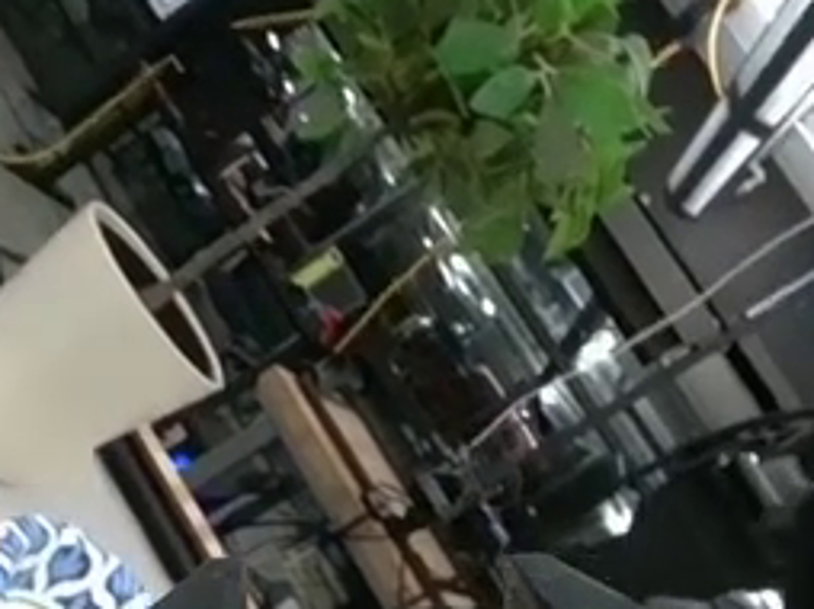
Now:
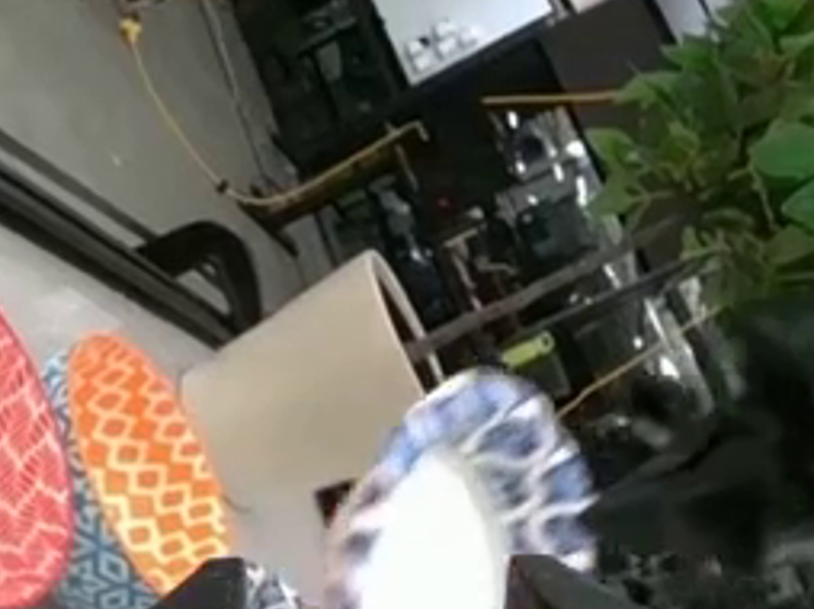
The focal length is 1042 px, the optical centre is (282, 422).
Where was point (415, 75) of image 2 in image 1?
[162, 7]
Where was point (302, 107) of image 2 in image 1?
[56, 54]
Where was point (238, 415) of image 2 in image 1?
out of view
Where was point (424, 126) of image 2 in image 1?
[179, 59]
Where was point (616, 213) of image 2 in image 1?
[335, 127]
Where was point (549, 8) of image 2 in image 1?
out of view
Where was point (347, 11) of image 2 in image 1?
out of view
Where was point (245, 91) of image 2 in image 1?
out of view
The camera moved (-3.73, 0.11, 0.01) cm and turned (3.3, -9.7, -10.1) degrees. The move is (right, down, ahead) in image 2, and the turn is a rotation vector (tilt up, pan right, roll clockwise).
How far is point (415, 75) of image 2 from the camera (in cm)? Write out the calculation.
In image 1: (162, 7)
Lens distortion: small
Corrected for the turn = (162, 7) rotated by (-3.3, 9.7, 10.1) degrees = (407, 76)
Parallax in x = 407 - 415 = -8 px, too small to triangulate
Estimated depth ≈ 398.4 cm
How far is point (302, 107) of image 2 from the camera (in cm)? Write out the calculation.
In image 1: (56, 54)
Lens distortion: small
Corrected for the turn = (56, 54) rotated by (-3.3, 9.7, 10.1) degrees = (297, 108)
Parallax in x = 297 - 302 = -5 px, too small to triangulate
Estimated depth ≈ 414.1 cm
